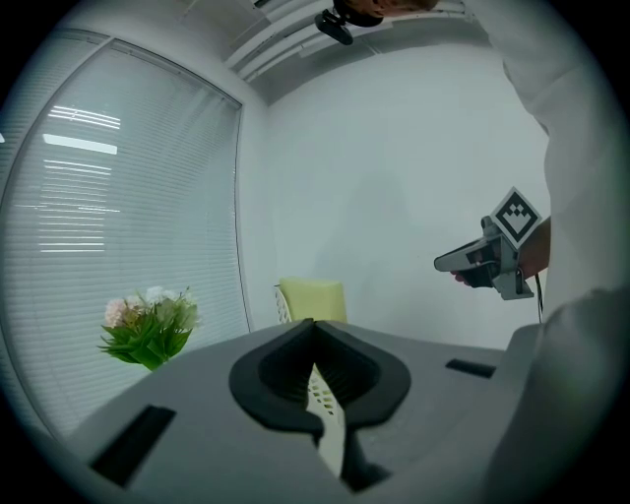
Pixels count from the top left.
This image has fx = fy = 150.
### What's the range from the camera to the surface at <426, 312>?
23.7 inches

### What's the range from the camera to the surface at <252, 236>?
33.6 inches

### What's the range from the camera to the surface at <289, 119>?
39.8 inches

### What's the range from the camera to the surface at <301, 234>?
36.4 inches

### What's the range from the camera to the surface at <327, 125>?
33.8 inches

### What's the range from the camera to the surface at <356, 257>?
30.4 inches

